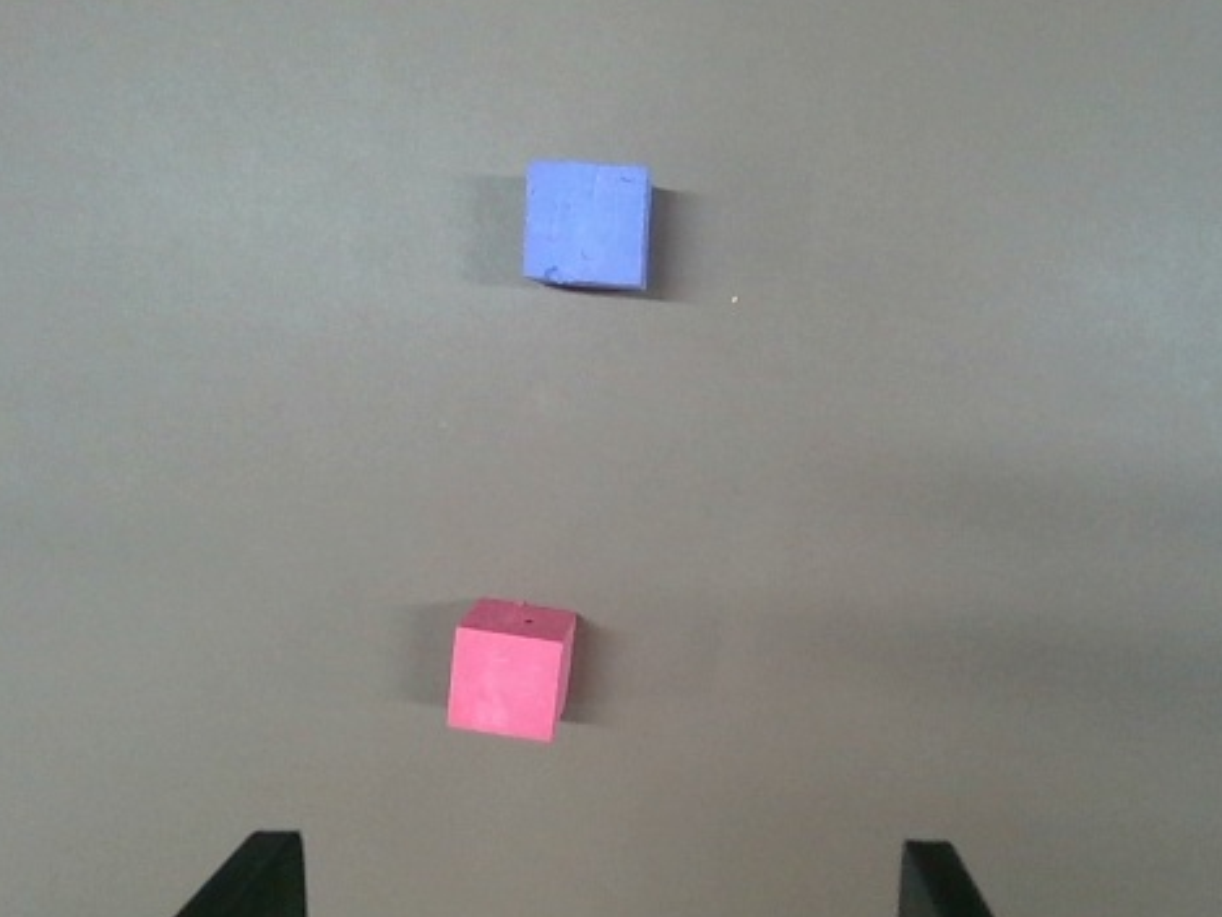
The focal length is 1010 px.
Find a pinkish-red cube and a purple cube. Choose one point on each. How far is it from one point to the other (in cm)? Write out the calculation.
Pinkish-red cube: at (514, 670), depth ≈ 55.4 cm
Purple cube: at (587, 225), depth ≈ 51.1 cm
Offset in the image plane ≈ 23.6 cm
Depth offset = 55.4 - 51.1 = 4.3 cm
Straight-line distance = √(offset in the image plane² + depth offset²) = √(23.6² + 4.3²) = 24.0 cm
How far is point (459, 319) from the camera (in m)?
0.58
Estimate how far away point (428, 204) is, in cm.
56.7
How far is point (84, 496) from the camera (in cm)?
60.3
